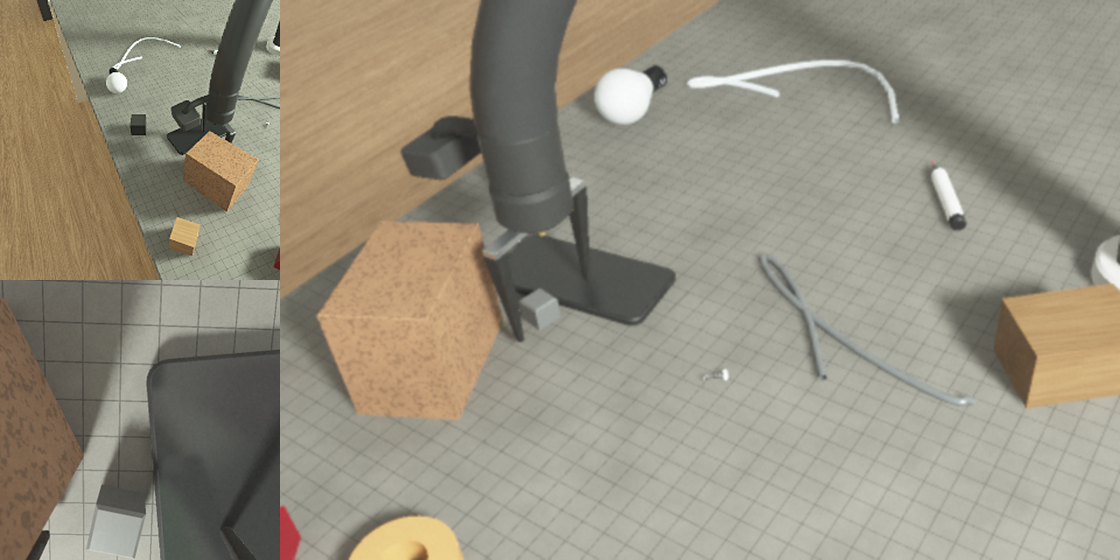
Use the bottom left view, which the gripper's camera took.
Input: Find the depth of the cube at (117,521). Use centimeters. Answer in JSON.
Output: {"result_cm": 11.5}
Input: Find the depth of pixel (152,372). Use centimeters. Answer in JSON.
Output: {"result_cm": 11.7}
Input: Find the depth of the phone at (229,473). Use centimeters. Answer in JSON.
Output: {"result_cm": 12.6}
